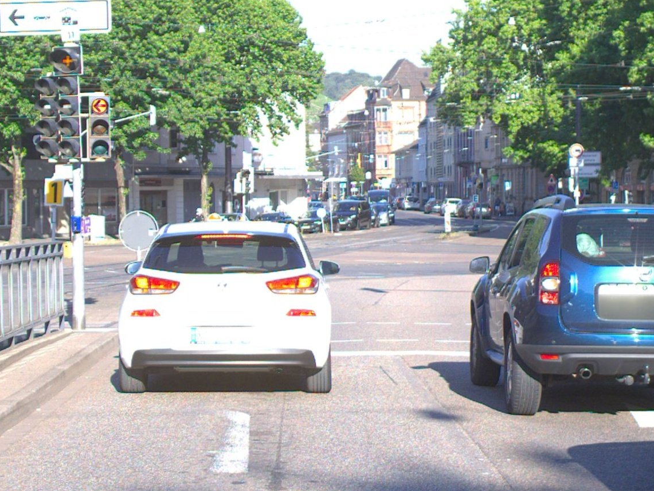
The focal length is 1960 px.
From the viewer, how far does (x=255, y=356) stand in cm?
1601

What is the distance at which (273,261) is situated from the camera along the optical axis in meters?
16.1

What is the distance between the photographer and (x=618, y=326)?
1417 cm

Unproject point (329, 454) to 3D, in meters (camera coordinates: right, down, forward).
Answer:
(0.01, 1.33, 12.58)

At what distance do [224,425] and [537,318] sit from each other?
239 cm

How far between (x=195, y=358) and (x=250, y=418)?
54.9 inches

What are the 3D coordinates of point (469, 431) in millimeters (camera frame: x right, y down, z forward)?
(1013, 1311, 14004)

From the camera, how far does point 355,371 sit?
19380 mm

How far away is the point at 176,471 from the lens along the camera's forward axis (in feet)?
38.3

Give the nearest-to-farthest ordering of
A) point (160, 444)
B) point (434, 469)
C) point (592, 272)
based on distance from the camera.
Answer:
point (434, 469) → point (160, 444) → point (592, 272)

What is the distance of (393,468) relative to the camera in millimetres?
11824

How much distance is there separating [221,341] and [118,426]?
199 cm

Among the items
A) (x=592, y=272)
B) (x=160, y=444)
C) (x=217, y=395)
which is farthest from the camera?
(x=217, y=395)

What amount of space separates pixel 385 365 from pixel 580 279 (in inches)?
238

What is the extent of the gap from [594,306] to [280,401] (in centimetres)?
313

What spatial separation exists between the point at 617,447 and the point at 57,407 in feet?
15.7

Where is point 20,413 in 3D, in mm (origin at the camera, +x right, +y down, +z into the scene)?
(-2162, 1178, 13861)

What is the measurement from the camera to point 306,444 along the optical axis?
13.1 m

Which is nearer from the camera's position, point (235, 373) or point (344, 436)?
point (344, 436)

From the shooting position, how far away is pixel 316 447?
12.8m

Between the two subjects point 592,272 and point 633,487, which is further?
point 592,272

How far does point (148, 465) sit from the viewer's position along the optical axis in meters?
12.0

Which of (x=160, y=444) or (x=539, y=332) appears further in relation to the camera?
(x=539, y=332)
